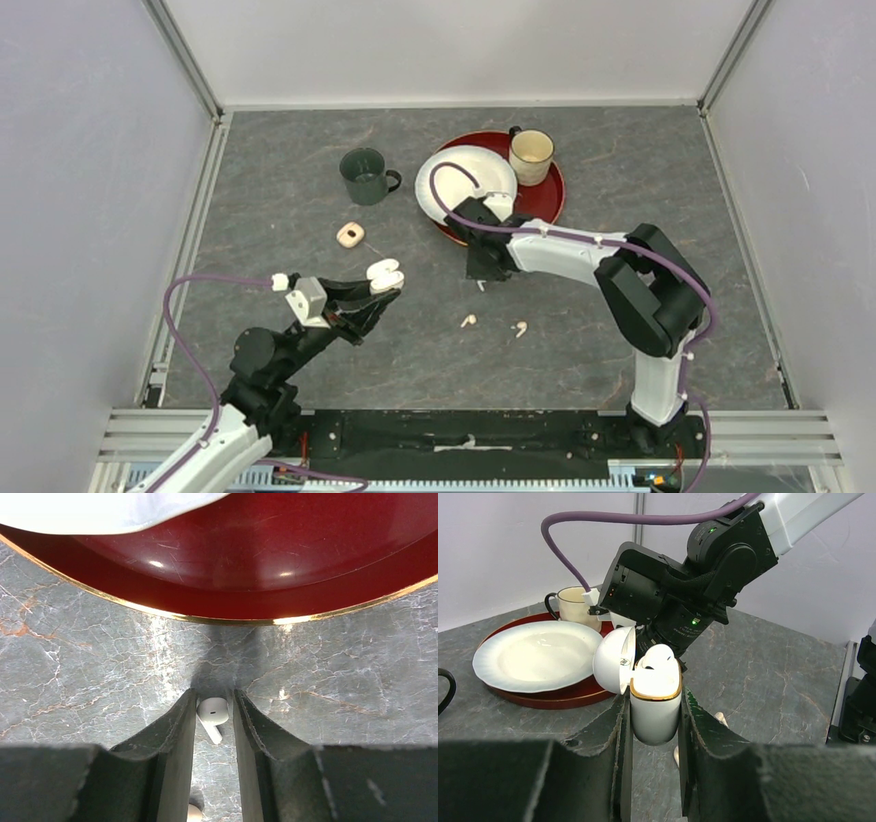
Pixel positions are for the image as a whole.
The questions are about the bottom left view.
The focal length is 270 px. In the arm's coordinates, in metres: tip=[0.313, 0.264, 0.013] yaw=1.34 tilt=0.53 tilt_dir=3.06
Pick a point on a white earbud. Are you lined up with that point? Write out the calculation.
White earbud: at (212, 712)
Where the gripper would land: (214, 693)
Offset right in the image ≈ -0.001 m
Offset up in the image ≈ -0.009 m
Image right, in the arm's axes = (cos(yaw), sin(yaw)) = (cos(1.34), sin(1.34)) = (0.229, 0.973)
Image up, in the arm's axes = (-sin(yaw), cos(yaw)) = (-0.973, 0.229)
Move = offset right × image right + offset up × image up = -0.001 × (0.229, 0.973) + (-0.009) × (-0.973, 0.229) = (0.009, -0.003) m
New position = tip + move = (0.313, 0.264) + (0.009, -0.003) = (0.322, 0.261) m
Length of the move = √(0.009² + (-0.003)²) = 0.009 m
Lined up (within 0.02 m)? 0.009 < 0.02, so yes
